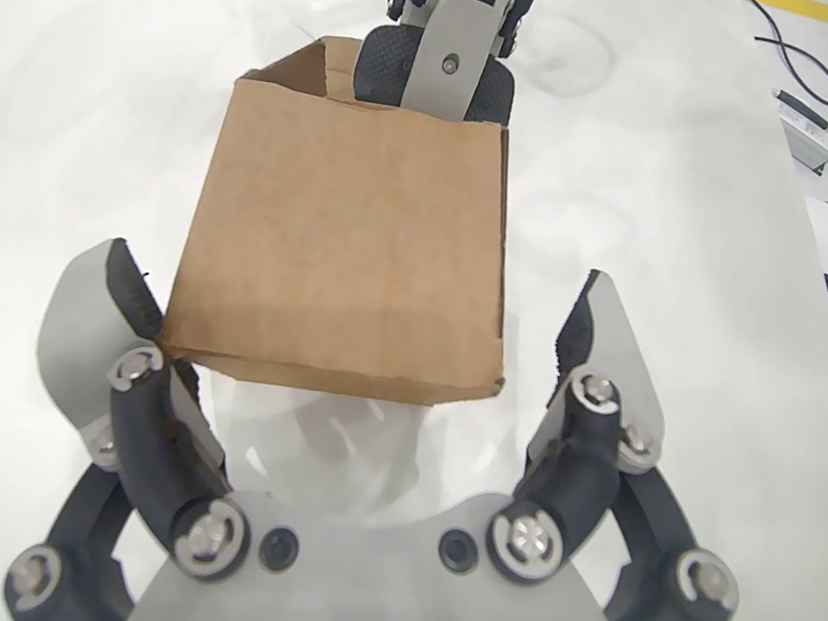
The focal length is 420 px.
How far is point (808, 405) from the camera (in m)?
0.185
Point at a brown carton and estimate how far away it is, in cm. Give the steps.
Location: (342, 259)
Edge pixels: (201, 195), (503, 239)
Size in the image = sqrt((503 - 201)^2 + (239 - 195)^2) = 305 px
Actual size ≈ 8.0 cm
Distance from the camera = focal length * actual size / size in the image = 420 * 8.0 / 305 = 11.0 cm
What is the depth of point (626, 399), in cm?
8.5
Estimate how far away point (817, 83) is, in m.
1.079
